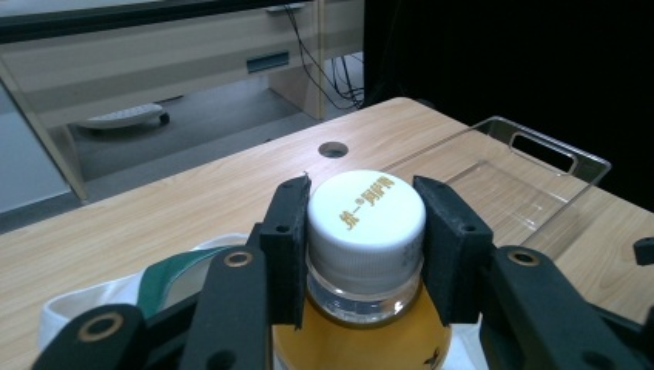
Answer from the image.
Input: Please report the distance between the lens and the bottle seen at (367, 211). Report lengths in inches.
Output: approx. 3.5 inches
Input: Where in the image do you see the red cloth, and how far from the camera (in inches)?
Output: not in this picture
